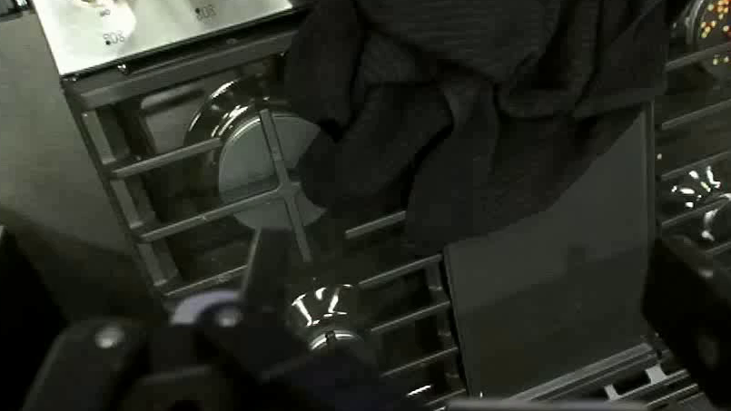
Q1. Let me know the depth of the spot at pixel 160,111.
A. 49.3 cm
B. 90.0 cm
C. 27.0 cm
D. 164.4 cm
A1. A. 49.3 cm

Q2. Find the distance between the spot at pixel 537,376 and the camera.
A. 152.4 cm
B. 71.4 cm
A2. B. 71.4 cm

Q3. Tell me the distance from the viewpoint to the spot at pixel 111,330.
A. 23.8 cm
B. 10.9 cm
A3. B. 10.9 cm

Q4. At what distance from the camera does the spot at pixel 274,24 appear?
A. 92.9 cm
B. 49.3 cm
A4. B. 49.3 cm

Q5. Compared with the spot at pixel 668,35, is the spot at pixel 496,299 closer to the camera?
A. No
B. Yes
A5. A. No

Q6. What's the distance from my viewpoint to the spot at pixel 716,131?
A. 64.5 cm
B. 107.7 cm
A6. A. 64.5 cm

